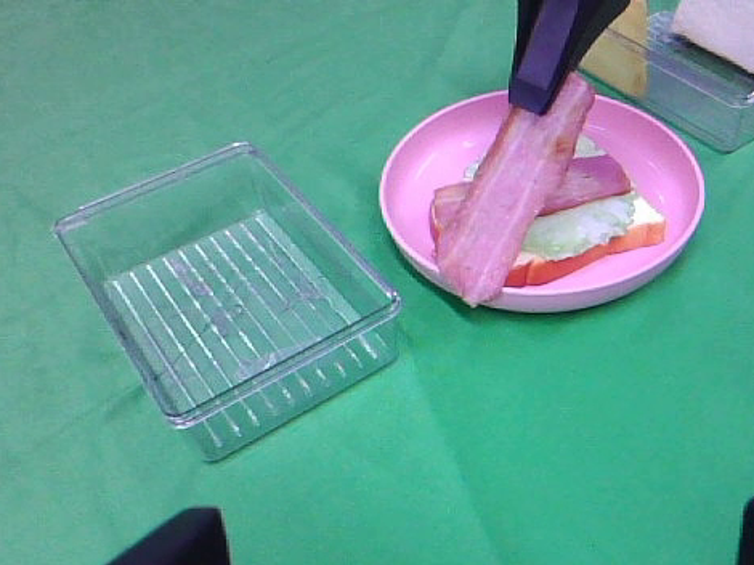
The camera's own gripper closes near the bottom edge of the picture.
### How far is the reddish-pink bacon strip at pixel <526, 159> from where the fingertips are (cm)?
33 cm

